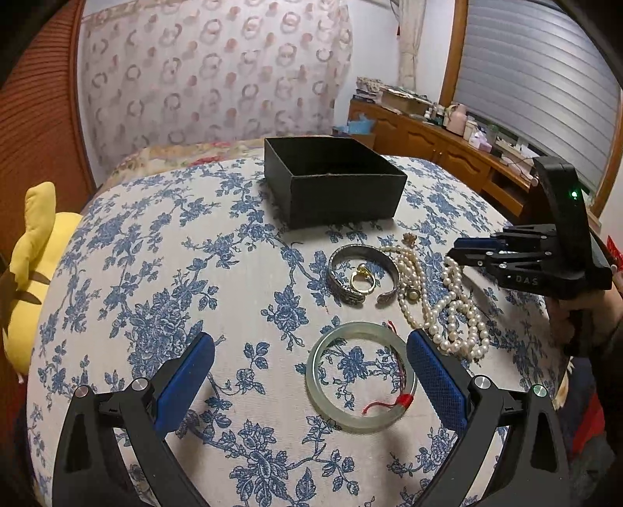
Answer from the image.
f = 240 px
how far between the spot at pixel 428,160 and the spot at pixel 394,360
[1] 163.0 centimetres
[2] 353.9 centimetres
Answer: 1
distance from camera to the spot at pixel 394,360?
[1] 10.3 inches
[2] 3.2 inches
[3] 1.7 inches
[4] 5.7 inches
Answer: 4
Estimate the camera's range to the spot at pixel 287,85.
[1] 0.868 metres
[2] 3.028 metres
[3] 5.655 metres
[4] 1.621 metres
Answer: 4
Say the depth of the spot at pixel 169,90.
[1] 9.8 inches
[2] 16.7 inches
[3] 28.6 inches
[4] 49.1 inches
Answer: 4
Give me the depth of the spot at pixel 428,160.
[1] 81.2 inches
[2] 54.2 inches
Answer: 2
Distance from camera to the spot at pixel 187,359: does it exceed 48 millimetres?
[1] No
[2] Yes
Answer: 2
